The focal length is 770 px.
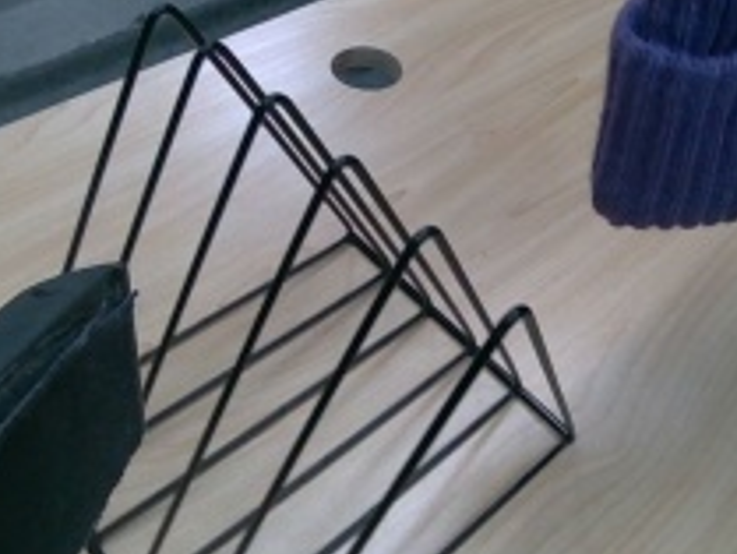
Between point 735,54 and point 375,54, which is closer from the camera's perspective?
point 735,54

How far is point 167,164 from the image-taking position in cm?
44.8

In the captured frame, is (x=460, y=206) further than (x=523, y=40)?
No

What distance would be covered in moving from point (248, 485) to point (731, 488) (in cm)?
21.6

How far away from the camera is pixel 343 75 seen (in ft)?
1.69

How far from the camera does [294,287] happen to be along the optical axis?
39.8 cm

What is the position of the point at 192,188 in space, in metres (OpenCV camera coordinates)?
(-0.100, -0.051, 0.438)

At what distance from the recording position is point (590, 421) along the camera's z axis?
361mm

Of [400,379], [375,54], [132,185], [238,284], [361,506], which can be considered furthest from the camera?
[375,54]

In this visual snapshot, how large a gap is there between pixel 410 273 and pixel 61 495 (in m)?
0.33

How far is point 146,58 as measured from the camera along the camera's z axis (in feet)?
4.90

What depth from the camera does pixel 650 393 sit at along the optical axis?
0.37 meters

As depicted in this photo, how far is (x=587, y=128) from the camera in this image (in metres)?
0.50

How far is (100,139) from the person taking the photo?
457 millimetres

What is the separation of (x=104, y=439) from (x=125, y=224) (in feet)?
1.15

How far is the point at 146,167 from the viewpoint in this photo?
17.54 inches

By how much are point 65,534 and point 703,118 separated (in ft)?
0.60

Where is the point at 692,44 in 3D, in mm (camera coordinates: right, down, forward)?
(84, -60, 193)

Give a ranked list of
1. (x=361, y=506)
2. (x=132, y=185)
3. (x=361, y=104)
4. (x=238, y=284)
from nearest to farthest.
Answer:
1. (x=361, y=506)
2. (x=238, y=284)
3. (x=132, y=185)
4. (x=361, y=104)

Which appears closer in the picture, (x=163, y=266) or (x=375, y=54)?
(x=163, y=266)

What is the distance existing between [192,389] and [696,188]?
239 millimetres

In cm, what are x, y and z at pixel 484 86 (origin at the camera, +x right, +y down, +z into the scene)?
(8.0, -13.1, 51.9)

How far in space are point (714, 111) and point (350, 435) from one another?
8.41 inches
